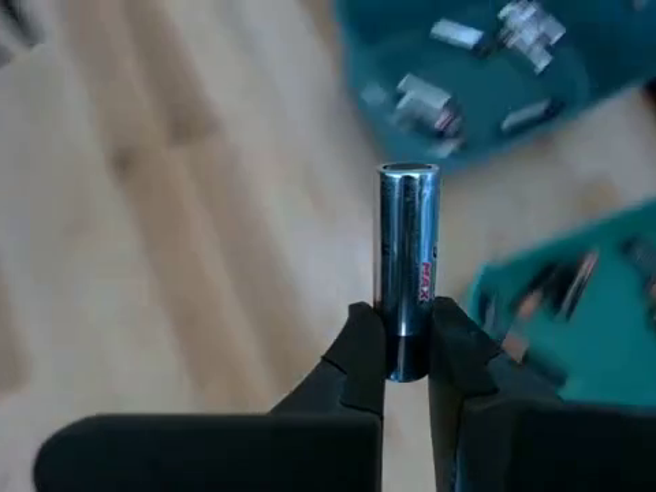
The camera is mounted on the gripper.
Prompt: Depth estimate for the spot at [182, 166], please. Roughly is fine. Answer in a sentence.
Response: From the viewpoint of this photo, the spot at [182, 166] is 32 cm away.

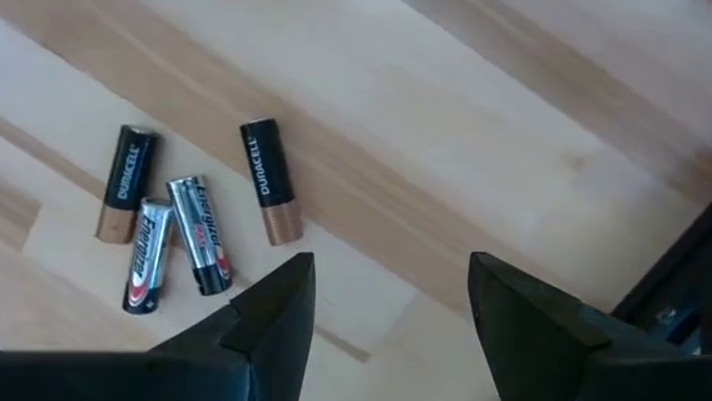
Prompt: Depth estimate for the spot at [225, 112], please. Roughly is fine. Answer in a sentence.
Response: From the viewpoint of this photo, the spot at [225, 112] is 16 cm away.

